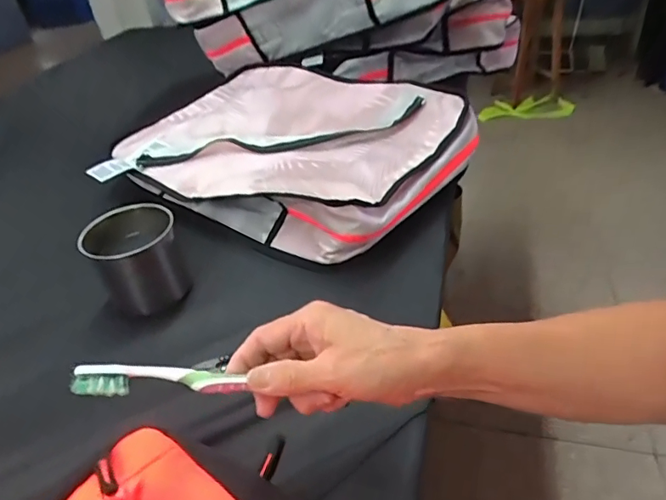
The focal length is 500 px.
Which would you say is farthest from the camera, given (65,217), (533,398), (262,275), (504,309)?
(504,309)

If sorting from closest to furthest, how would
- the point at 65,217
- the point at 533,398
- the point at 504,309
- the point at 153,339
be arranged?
1. the point at 533,398
2. the point at 153,339
3. the point at 65,217
4. the point at 504,309

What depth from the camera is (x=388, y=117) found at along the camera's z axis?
82.2 centimetres

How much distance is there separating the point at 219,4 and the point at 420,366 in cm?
89.2

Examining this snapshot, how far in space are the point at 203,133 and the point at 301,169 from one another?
191mm

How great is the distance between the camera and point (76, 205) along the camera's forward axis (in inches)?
32.91

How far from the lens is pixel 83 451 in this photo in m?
0.441

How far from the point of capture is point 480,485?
3.523ft

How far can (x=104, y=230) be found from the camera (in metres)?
0.559

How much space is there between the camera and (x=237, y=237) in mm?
684

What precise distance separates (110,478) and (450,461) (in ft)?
2.923

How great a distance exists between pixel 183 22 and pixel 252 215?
56.0 centimetres

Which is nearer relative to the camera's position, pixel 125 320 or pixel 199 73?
pixel 125 320

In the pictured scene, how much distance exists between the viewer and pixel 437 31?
1.048 m

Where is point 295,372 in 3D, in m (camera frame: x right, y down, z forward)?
(-0.024, 0.079, 0.325)

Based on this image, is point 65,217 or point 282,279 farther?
point 65,217

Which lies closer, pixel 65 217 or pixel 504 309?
pixel 65 217

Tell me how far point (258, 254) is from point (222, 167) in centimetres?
18.2

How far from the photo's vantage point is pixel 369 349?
32.0 cm

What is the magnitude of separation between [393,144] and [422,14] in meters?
0.337

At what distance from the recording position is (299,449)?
1.386 feet

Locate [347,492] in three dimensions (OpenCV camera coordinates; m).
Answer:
(0.012, 0.197, 0.409)

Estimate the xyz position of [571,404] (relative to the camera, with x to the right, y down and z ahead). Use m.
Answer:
(0.169, 0.109, 0.356)
